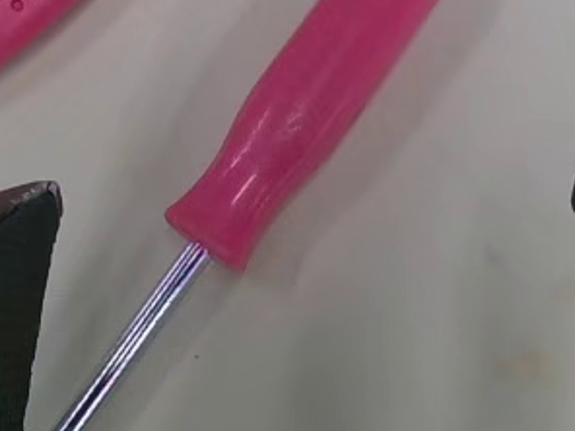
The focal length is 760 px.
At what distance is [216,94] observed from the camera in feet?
0.56

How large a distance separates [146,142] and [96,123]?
12 millimetres

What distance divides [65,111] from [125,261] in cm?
3.7

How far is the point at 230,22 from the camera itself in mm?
175

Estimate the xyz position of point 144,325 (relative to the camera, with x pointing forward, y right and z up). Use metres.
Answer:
(0.154, -0.028, -0.021)

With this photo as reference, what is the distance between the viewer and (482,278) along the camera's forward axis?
0.16m

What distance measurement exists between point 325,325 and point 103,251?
49 millimetres

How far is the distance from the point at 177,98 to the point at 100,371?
61 millimetres

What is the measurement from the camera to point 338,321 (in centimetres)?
15.9

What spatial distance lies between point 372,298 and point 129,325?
49 millimetres

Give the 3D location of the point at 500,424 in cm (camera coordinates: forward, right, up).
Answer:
(15.5, 4.1, -4.0)

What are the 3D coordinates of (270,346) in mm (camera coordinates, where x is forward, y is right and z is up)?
(158, -4, -26)

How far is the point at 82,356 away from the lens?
156 mm

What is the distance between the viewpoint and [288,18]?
176mm

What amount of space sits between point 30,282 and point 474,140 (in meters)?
0.11

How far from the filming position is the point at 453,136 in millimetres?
170

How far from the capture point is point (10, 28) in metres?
0.16

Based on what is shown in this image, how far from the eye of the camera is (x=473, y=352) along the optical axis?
0.520 feet
